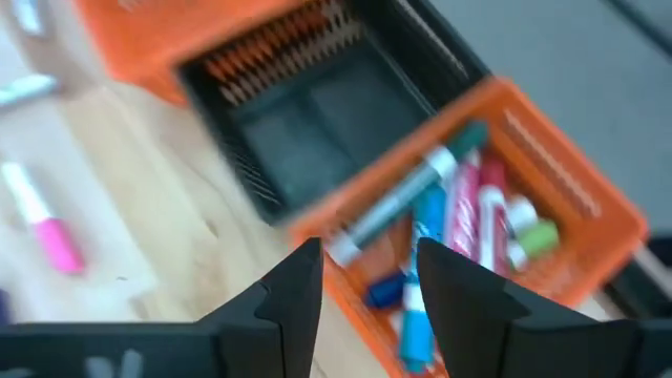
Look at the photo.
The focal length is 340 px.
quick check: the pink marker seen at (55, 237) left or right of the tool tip left
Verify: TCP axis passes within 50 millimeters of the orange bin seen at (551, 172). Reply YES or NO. NO.
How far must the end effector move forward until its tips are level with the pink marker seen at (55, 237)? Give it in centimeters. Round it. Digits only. 9
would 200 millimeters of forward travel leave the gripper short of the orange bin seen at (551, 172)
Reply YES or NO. NO.
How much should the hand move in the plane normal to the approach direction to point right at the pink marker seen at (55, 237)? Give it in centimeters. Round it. left 19; down 5
